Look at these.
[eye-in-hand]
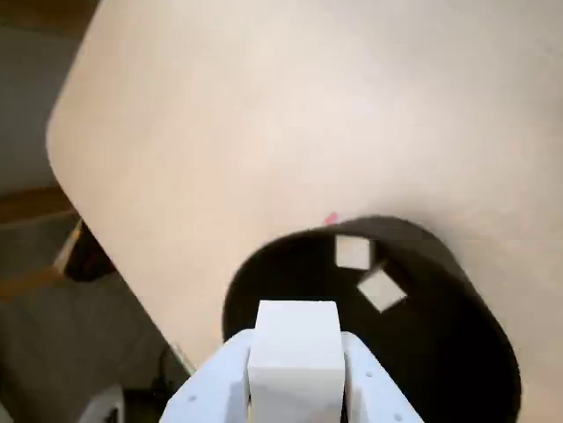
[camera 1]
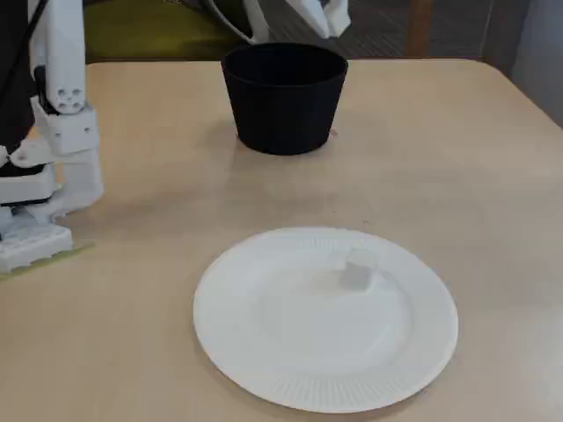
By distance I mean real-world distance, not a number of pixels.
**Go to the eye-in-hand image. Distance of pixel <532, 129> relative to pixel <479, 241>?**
Approx. 7.2 centimetres

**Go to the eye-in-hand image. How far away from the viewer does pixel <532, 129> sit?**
Approx. 17.4 centimetres

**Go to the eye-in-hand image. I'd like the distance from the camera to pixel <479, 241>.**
Approx. 19.8 centimetres

